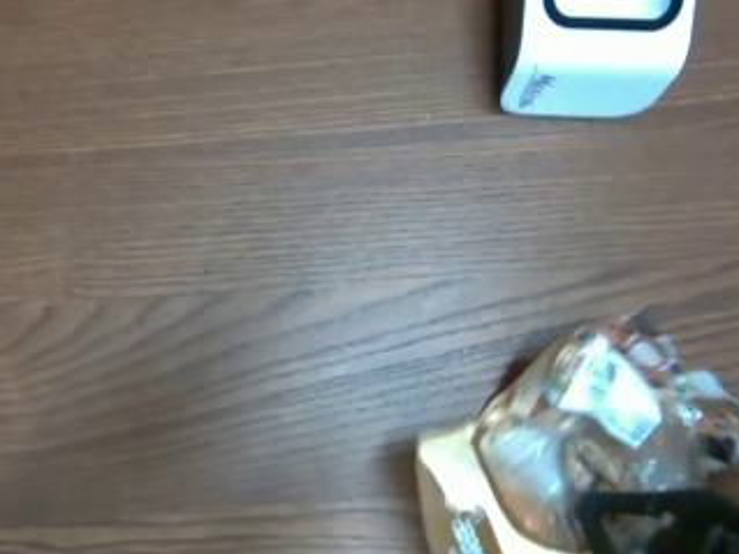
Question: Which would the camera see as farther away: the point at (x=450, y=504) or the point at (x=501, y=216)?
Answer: point at (x=501, y=216)

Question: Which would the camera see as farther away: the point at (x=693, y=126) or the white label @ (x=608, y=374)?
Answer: point at (x=693, y=126)

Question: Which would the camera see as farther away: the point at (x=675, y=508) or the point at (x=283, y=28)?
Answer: point at (x=283, y=28)

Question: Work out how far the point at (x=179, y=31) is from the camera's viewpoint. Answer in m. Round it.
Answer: 0.45

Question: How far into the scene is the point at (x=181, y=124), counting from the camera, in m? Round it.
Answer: 0.44

